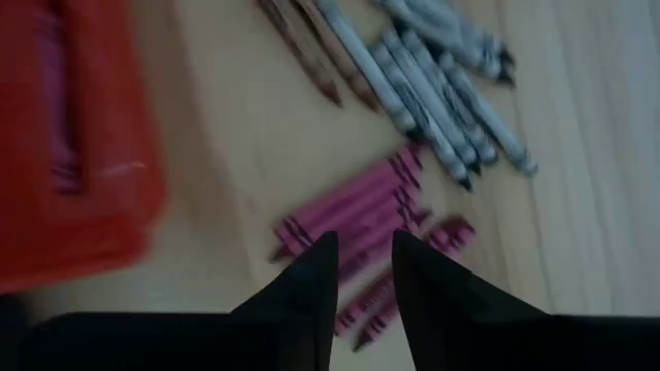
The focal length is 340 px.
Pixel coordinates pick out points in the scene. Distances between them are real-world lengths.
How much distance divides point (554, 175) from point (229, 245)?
181mm

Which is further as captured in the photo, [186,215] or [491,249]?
[491,249]

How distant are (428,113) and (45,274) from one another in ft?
0.552

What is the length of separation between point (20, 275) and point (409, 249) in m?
0.124

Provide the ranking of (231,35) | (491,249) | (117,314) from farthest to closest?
(491,249), (231,35), (117,314)

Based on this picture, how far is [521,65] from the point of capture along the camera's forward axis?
0.181m

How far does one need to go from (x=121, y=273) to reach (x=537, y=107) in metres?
0.235

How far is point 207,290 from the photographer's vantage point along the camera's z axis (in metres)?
0.169

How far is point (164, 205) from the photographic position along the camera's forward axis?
16.4cm

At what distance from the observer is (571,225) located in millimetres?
191

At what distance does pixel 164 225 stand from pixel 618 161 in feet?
0.825

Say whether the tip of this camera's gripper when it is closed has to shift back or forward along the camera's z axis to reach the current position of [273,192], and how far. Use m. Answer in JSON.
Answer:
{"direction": "forward", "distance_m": 0.061}

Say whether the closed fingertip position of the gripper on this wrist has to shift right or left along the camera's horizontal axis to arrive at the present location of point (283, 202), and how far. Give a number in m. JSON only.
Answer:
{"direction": "left", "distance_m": 0.037}

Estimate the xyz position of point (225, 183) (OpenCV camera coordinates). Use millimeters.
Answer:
(-54, -2, 167)

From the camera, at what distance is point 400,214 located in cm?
17.5

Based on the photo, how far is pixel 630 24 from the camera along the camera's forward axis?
18.6 cm

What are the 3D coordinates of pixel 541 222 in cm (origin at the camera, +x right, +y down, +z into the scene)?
(11.7, 2.0, 18.8)

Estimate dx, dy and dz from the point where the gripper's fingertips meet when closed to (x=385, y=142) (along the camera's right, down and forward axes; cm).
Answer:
(1.6, -4.2, 6.5)

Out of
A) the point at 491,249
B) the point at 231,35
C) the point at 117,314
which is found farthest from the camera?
the point at 491,249

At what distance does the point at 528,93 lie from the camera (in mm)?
182

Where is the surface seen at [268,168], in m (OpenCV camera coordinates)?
(-0.033, -0.009, 0.169)

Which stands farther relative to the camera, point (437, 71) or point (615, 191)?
point (615, 191)

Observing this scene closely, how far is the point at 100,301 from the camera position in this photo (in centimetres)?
16.3

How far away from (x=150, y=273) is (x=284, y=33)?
0.136 metres

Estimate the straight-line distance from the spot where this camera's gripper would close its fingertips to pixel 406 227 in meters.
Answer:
0.072

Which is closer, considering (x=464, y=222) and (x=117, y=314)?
(x=117, y=314)

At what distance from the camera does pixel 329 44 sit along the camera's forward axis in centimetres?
16.4
